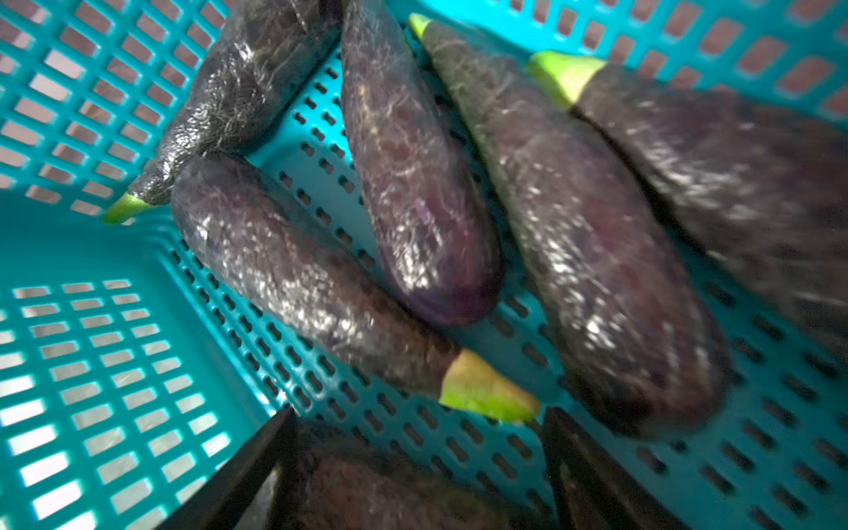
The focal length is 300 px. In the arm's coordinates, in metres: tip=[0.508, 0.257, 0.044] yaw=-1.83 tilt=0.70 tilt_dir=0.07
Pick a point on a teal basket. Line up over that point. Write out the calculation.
Teal basket: at (148, 369)
Going straight down, the gripper lands at: (436, 408)
Gap right in the picture ~ -0.130 m
Gap up in the picture ~ 0.011 m
Picture right, in the arm's axes = (cos(yaw), sin(yaw)) = (cos(-1.83), sin(-1.83)) = (-0.256, -0.967)
Picture up, in the arm's axes = (-sin(yaw), cos(yaw)) = (0.967, -0.256)
Move = gap right * picture right + gap up * picture up = -0.130 * (-0.256, -0.967) + 0.011 * (0.967, -0.256) = (0.044, 0.123) m
New position = tip + move = (0.508, 0.257) + (0.044, 0.123) = (0.552, 0.380) m
Distance to move = sqrt(0.044**2 + 0.123**2) = 0.131 m
Lined up to begin with (within 0.02 m)? 0.131 >= 0.02, so no
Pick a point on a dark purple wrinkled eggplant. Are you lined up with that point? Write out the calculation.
Dark purple wrinkled eggplant: at (254, 238)
Going straight down, the gripper lands at: (436, 408)
Gap right in the picture ~ -0.059 m
Gap up in the picture ~ 0.059 m
Picture right, in the arm's axes = (cos(yaw), sin(yaw)) = (cos(-1.83), sin(-1.83)) = (-0.256, -0.967)
Picture up, in the arm's axes = (-sin(yaw), cos(yaw)) = (0.967, -0.256)
Move = gap right * picture right + gap up * picture up = -0.059 * (-0.256, -0.967) + 0.059 * (0.967, -0.256) = (0.072, 0.042) m
New position = tip + move = (0.508, 0.257) + (0.072, 0.042) = (0.580, 0.299) m
Distance to move = sqrt(0.072**2 + 0.042**2) = 0.083 m
Lined up (within 0.02 m)? 0.083 >= 0.02, so no
